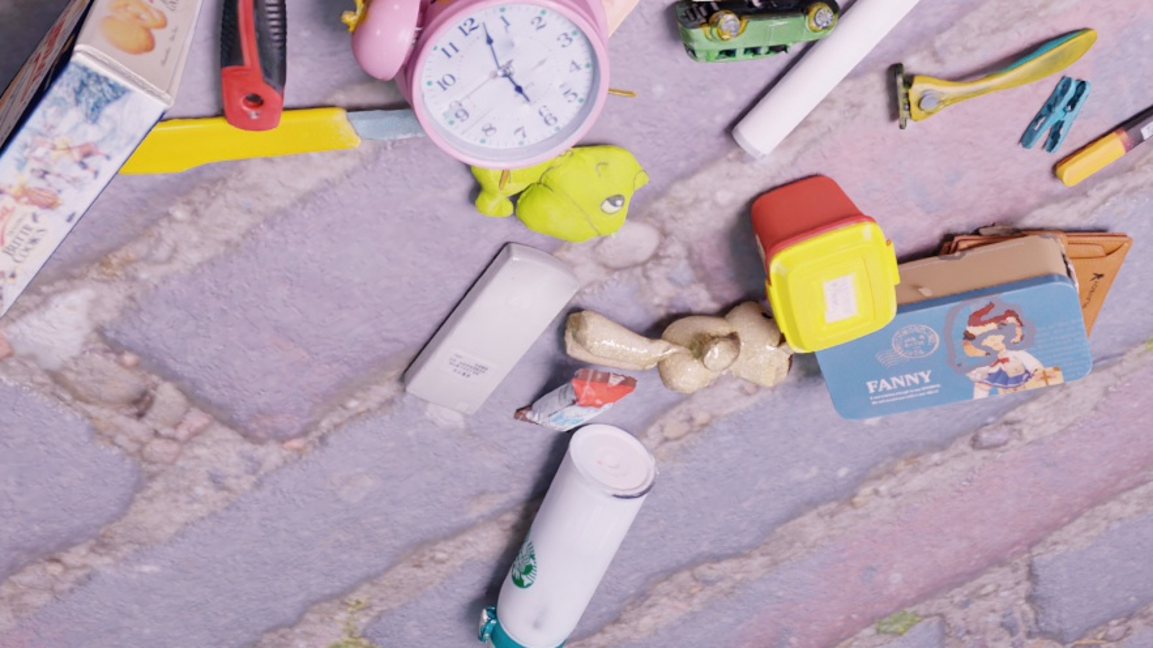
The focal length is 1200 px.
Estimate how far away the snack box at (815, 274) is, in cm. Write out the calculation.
Edges: (802, 179), (851, 341)
Physical span ~ 10.7 cm
Apparent span = sqrt((851 - 802)**2 + (341 - 179)**2) = 169 px
Depth = focal length * physical span / apparent span = 1200 * 10.7 / 169 = 76.0 cm
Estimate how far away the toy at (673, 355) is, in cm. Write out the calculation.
Edges: (568, 355), (786, 343)
Physical span ~ 14.7 cm
Apparent span = sqrt((786 - 568)**2 + (355 - 343)**2) = 218 px
Depth = focal length * physical span / apparent span = 1200 * 14.7 / 218 = 80.9 cm
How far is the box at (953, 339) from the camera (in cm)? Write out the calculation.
Edges: (814, 356), (1080, 302)
Physical span ~ 18.1 cm
Apparent span = sqrt((1080 - 814)**2 + (356 - 302)**2) = 271 px
Depth = focal length * physical span / apparent span = 1200 * 18.1 / 271 = 80.1 cm
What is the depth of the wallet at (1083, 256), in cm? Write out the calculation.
Edges: (943, 239), (1096, 321)
Physical span ~ 12.2 cm
Apparent span = sqrt((1096 - 943)**2 + (321 - 239)**2) = 174 px
Depth = focal length * physical span / apparent span = 1200 * 12.2 / 174 = 84.1 cm
